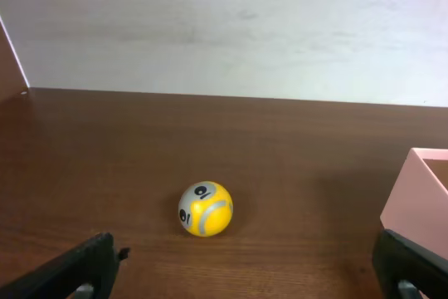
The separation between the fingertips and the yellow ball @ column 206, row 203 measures 7.3 in.
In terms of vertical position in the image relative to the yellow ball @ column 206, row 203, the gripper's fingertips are further down.
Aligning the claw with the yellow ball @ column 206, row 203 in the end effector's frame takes 1.7 in left and 3.8 in down.
